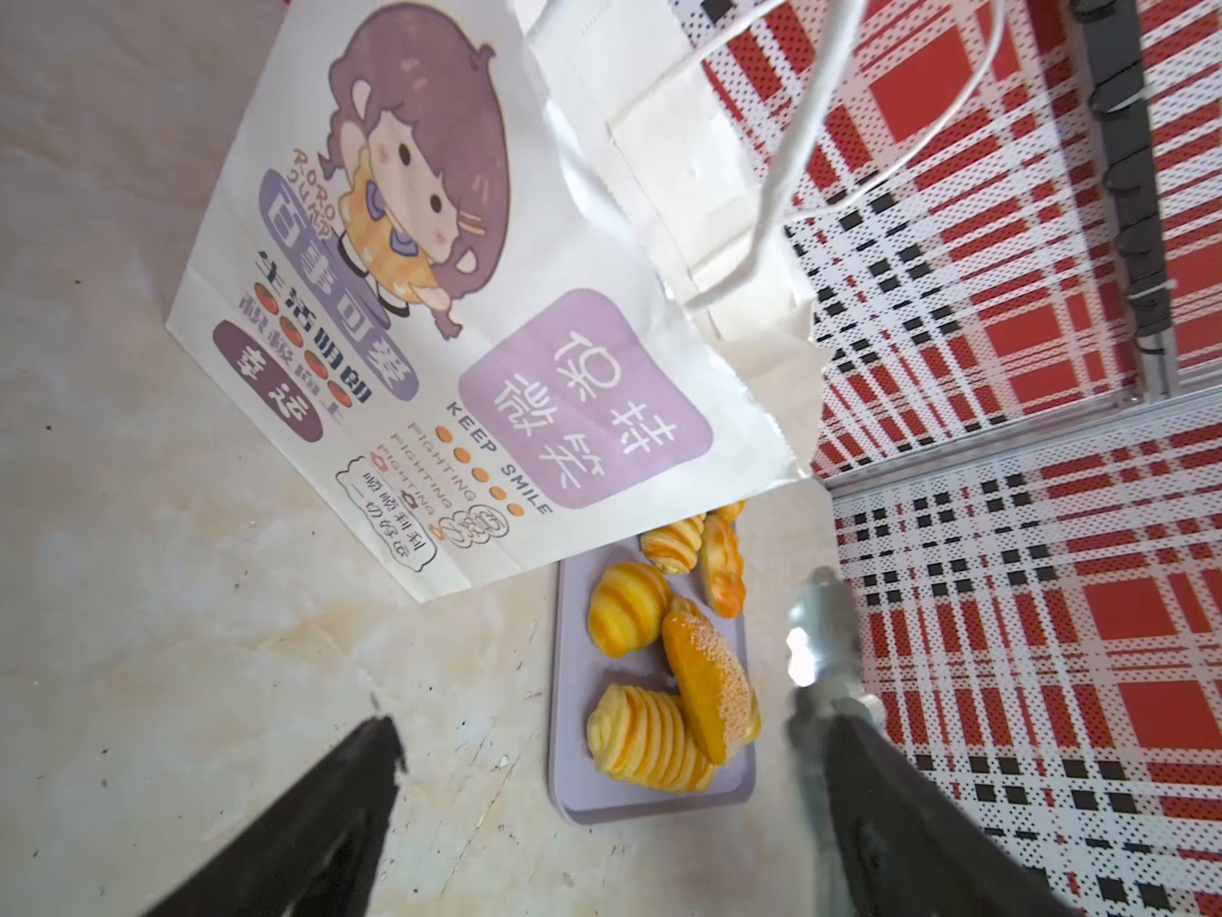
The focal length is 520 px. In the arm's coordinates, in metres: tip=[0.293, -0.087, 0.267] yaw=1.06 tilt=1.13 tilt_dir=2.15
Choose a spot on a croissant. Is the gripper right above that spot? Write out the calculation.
Croissant: at (644, 750)
Going straight down, the gripper lands at: (243, 740)
Offset right in the image ≈ 0.253 m
Offset up in the image ≈ -0.010 m
Image right, in the arm's axes = (cos(yaw), sin(yaw)) = (cos(1.06), sin(1.06)) = (0.489, 0.872)
Image up, in the arm's axes = (-sin(yaw), cos(yaw)) = (-0.872, 0.489)
Move = offset right * image right + offset up * image up = 0.253 * (0.489, 0.872) + (-0.010) * (-0.872, 0.489) = (0.132, 0.216) m
New position = tip + move = (0.293, -0.087) + (0.132, 0.216) = (0.425, 0.129) m
Distance to move = sqrt(0.132^2 + 0.216^2) = 0.253 m
Lined up (within 0.02 m)? 0.253 >= 0.02, so no
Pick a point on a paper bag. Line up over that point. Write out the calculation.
Paper bag: at (425, 310)
Going straight down, the gripper lands at: (243, 740)
Offset right in the image ≈ -0.017 m (as if seen from straight overhead; perspective puts the point's pixel right of the landing spot)
Offset up in the image ≈ 0.133 m
Image right, in the arm's axes = (cos(yaw), sin(yaw)) = (cos(1.06), sin(1.06)) = (0.489, 0.872)
Image up, in the arm's axes = (-sin(yaw), cos(yaw)) = (-0.872, 0.489)
Move = offset right * image right + offset up * image up = -0.017 * (0.489, 0.872) + 0.133 * (-0.872, 0.489) = (-0.124, 0.050) m
New position = tip + move = (0.293, -0.087) + (-0.124, 0.050) = (0.169, -0.037) m
Distance to move = sqrt((-0.124)^2 + 0.050^2) = 0.134 m
Already lined up (within 0.02 m)? 0.134 >= 0.02, so no
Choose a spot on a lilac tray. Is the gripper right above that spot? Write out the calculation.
Lilac tray: at (593, 797)
Going straight down, the gripper lands at: (243, 740)
Offset right in the image ≈ 0.240 m
Offset up in the image ≈ -0.041 m
Image right, in the arm's axes = (cos(yaw), sin(yaw)) = (cos(1.06), sin(1.06)) = (0.489, 0.872)
Image up, in the arm's axes = (-sin(yaw), cos(yaw)) = (-0.872, 0.489)
Move = offset right * image right + offset up * image up = 0.240 * (0.489, 0.872) + (-0.041) * (-0.872, 0.489) = (0.153, 0.189) m
New position = tip + move = (0.293, -0.087) + (0.153, 0.189) = (0.446, 0.102) m
Distance to move = sqrt(0.153^2 + 0.189^2) = 0.243 m
Lined up (within 0.02 m)? 0.243 >= 0.02, so no
